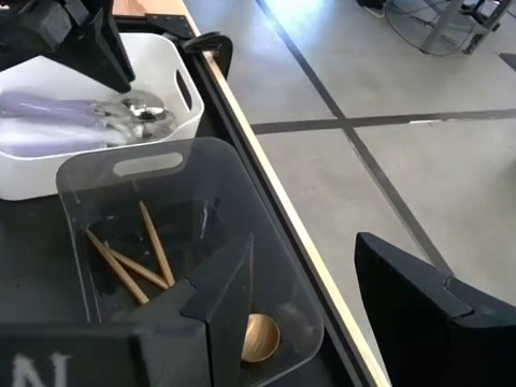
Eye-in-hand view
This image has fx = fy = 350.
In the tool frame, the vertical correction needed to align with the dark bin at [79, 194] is 4 cm down.
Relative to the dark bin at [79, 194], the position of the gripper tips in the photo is lower.
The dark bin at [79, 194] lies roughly 24 cm from the fingertips.
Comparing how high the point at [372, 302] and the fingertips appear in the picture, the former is lower.
